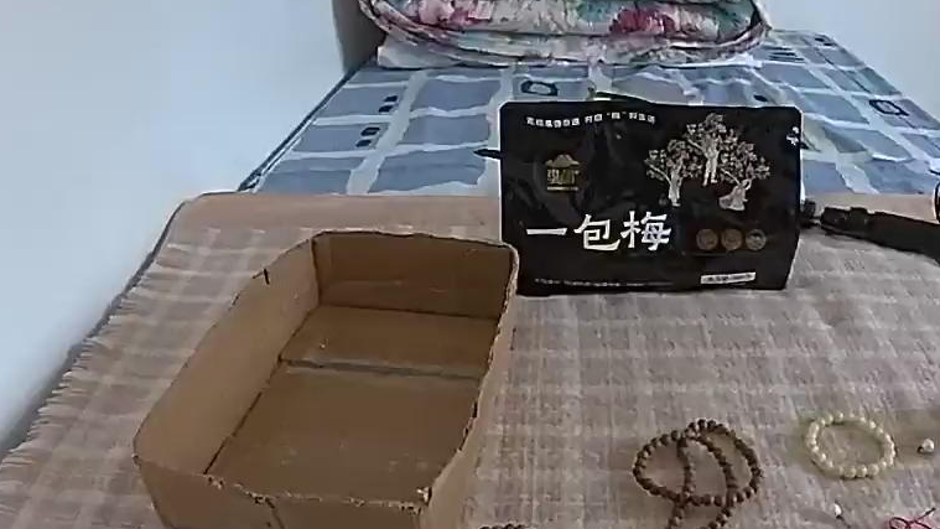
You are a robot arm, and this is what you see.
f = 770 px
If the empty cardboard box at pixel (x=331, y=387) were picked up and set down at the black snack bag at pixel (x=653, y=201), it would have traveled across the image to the right.
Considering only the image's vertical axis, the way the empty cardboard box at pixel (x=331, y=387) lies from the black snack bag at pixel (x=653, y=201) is down.
